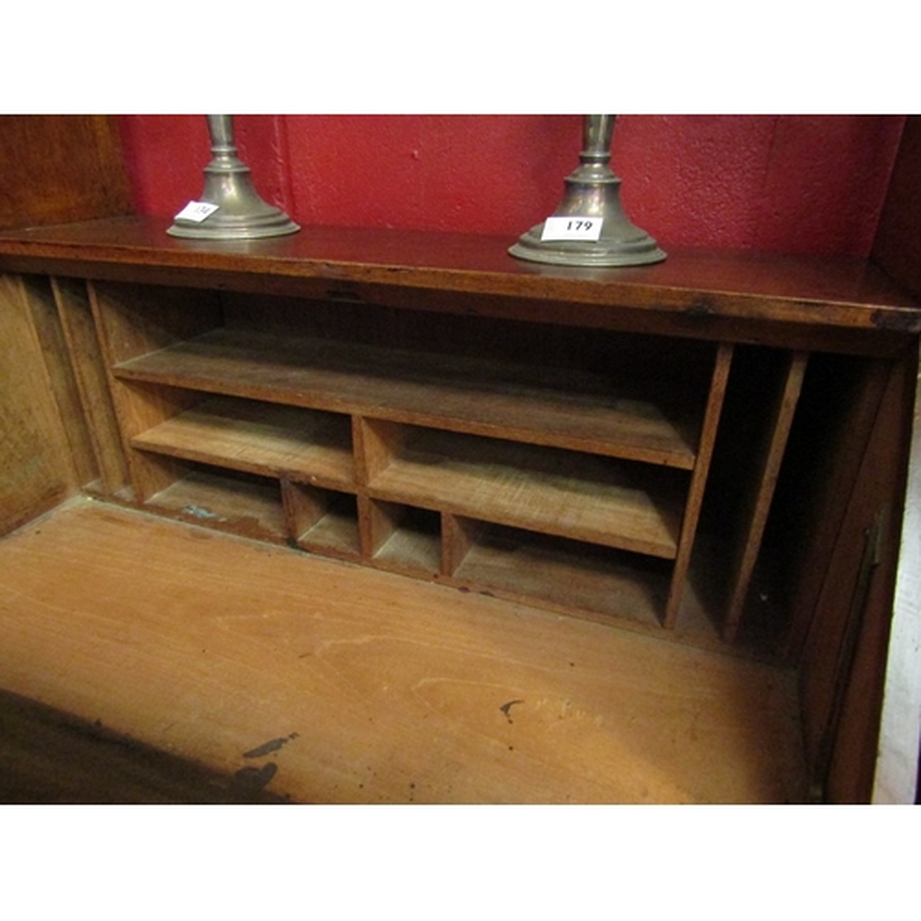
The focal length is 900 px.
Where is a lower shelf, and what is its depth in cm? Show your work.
Position in the image: (566, 575)
Edges: (465, 555), (667, 595)
Span in the image = sqrt((667 - 465)**2 + (595 - 555)**2) = 206 px
True span ~ 19.5 cm
Distance from the camera = focal length * true span / span in the image = 900 * 19.5 / 206 = 85.2 cm
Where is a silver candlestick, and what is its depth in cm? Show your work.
Position in the image: (590, 214)
Edges: (581, 264), (606, 116)
Span in the image = sqrt((606 - 581)**2 + (264 - 116)**2) = 150 px
True span ~ 11.9 cm
Distance from the camera = focal length * true span / span in the image = 900 * 11.9 / 150 = 71.4 cm
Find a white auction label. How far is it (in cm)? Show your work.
Position in the image: (571, 227)
Edges: (544, 229), (599, 227)
Span in the image = sqrt((599 - 544)**2 + (229 - 227)**2) = 55 px
True span ~ 4.4 cm
Distance from the camera = focal length * true span / span in the image = 900 * 4.4 / 55 = 72.0 cm
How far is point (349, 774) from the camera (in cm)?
65.3
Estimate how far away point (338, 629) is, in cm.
78.3
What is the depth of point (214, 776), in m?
0.648
